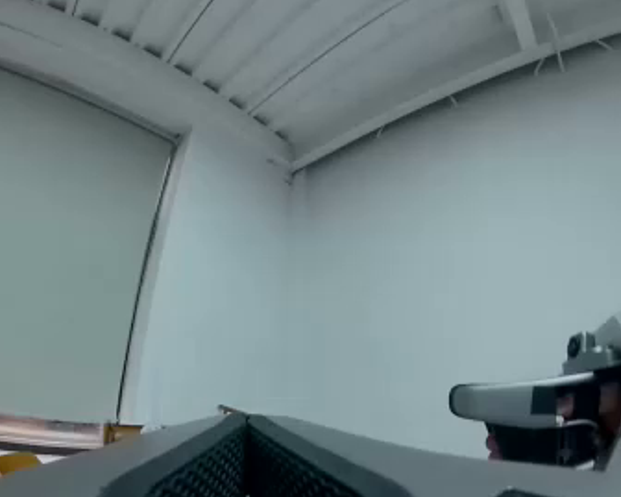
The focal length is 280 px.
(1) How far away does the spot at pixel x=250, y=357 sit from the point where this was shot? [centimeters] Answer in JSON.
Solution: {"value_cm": 167.6}
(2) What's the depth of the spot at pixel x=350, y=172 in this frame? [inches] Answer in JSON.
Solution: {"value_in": 83.8}
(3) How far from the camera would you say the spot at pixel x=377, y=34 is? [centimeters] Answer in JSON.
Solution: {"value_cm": 153.6}
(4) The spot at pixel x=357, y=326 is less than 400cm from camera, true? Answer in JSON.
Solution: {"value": true}
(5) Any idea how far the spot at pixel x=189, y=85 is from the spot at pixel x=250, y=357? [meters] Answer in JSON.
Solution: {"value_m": 1.894}
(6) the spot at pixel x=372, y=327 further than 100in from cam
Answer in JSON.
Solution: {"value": false}
